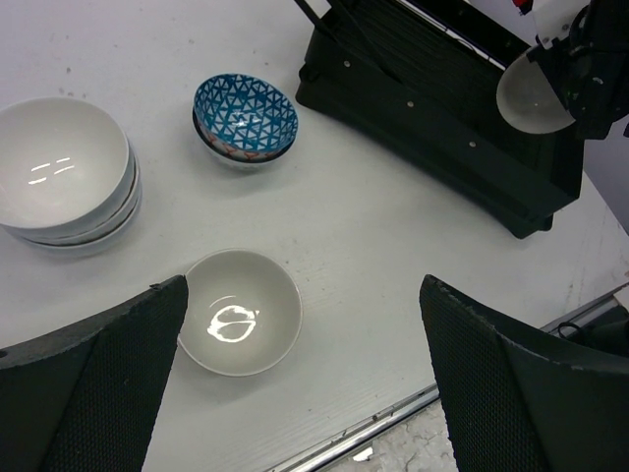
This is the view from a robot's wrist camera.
Next: depth of the worktop at <373, 247> minus depth of the white bowl at <241, 311>. Use metres. Leave out the unit. 0.087
The point at <30, 110> — depth in metres? Leave out the unit. 0.305
does the point at <90, 349> sit closer to the lens than the point at <321, 298> does Yes
Depth reading at the point at <65, 142> in metres? Leave out the unit. 0.323
depth from camera for the point at <82, 330>
Use metres. Leave out the unit. 0.089
